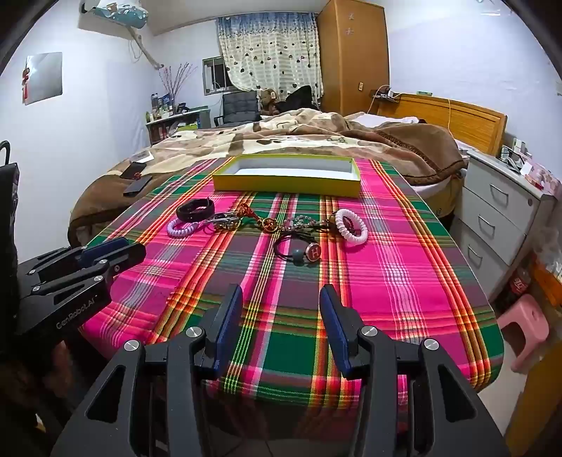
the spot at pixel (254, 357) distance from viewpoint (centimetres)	14.8
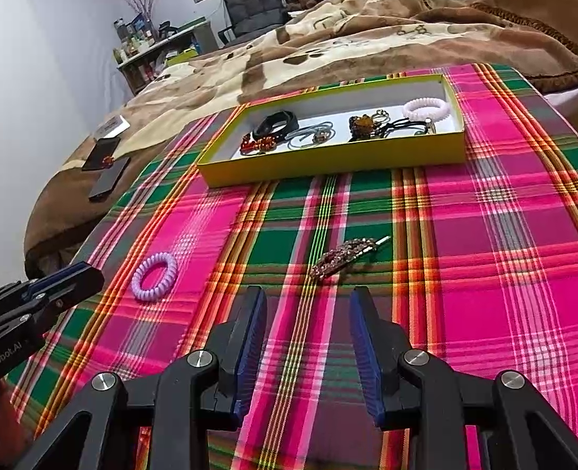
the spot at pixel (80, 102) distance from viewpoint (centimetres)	171.5
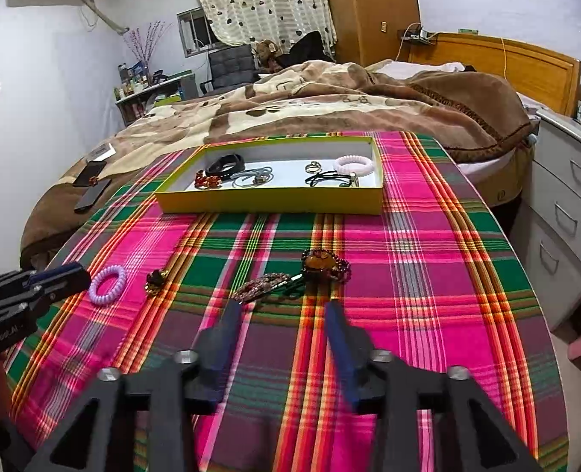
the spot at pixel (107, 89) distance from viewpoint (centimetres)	175.4
